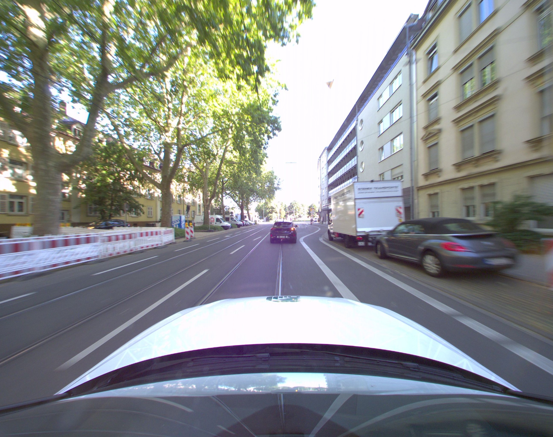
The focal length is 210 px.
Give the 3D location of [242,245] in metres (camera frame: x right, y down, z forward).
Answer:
(-2.20, 1.64, 12.13)

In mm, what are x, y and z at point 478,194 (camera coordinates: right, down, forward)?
(10628, -1195, 11102)

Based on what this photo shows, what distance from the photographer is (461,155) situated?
1219cm

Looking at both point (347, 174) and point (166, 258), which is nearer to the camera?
point (166, 258)

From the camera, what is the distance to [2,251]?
18.0ft

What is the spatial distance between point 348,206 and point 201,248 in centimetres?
816

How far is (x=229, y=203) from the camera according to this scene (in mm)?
67586

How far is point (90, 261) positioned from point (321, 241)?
38.6ft

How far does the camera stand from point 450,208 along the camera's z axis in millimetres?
12937

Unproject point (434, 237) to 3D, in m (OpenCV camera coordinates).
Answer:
(4.04, 0.53, 5.43)

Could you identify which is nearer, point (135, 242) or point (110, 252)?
point (110, 252)

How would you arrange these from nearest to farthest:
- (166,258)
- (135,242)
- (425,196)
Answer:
(166,258) → (135,242) → (425,196)

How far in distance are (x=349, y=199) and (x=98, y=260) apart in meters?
10.8

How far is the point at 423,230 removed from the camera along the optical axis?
19.0 ft

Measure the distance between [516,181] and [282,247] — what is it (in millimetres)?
11165

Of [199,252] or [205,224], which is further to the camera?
[205,224]

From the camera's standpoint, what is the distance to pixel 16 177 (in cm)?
1770

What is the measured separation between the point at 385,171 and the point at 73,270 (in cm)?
2338

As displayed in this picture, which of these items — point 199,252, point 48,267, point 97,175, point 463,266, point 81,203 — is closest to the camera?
point 463,266

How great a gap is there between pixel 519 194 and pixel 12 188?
107 feet

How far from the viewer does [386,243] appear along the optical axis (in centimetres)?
747

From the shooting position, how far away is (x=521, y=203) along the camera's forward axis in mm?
7439

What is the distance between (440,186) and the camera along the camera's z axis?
45.1ft
